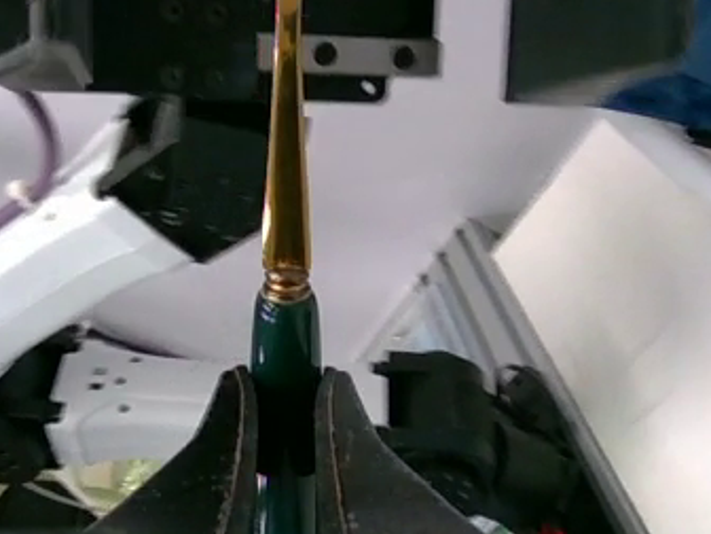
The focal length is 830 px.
1. From the viewpoint of this shot, is the spot at (415, 181) under 1000 millimetres away?
yep
2. From the viewpoint of this shot, is the spot at (39, 221) under 200 millimetres away?
nope
3. From the viewpoint of this shot, is the spot at (345, 310) under 1200 millimetres away?
yep
4. From the viewpoint of this shot, is the spot at (521, 208) under 320 millimetres away?
nope
5. From the viewpoint of this shot, is the spot at (580, 240) under 300 millimetres away?
nope
6. From the viewpoint of this shot, is the spot at (396, 399) under 1000 millimetres away?
yep
